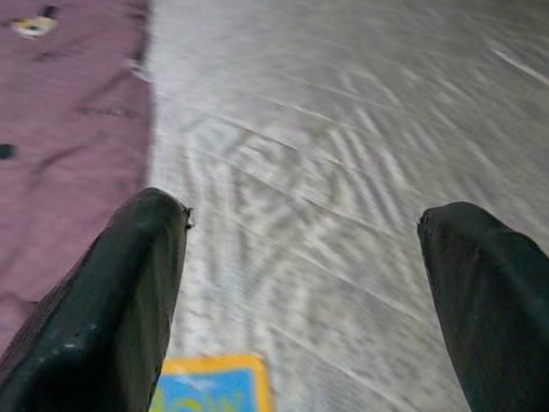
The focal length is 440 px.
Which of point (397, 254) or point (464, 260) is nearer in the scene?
point (464, 260)

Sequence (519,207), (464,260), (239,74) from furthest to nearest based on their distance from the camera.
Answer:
(239,74), (519,207), (464,260)

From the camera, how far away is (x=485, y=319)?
76 mm

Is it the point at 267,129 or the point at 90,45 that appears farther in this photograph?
the point at 90,45

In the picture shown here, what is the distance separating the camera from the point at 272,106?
0.81 metres

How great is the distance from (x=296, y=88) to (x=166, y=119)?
0.850 feet

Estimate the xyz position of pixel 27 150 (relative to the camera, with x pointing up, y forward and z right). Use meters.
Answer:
(0.084, 0.669, -0.377)

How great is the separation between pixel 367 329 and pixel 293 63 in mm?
624

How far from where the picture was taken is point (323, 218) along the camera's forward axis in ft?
2.00

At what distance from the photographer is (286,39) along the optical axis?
3.335ft

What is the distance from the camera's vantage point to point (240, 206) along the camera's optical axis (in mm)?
625

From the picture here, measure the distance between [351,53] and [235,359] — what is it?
0.74 meters

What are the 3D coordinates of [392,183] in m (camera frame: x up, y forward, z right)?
(0.034, 0.666, 0.177)

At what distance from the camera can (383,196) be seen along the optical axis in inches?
25.42

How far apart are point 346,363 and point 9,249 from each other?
41.5cm

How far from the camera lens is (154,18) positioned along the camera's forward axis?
108.7 cm

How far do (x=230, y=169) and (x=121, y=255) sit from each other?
0.62 metres

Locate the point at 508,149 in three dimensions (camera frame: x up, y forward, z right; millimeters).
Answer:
(93, 736, 387)

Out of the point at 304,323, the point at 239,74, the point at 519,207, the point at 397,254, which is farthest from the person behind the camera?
the point at 239,74

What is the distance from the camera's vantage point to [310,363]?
46.4 cm

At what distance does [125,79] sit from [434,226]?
819 mm

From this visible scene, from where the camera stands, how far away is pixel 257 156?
2.319 feet

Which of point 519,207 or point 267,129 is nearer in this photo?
point 519,207
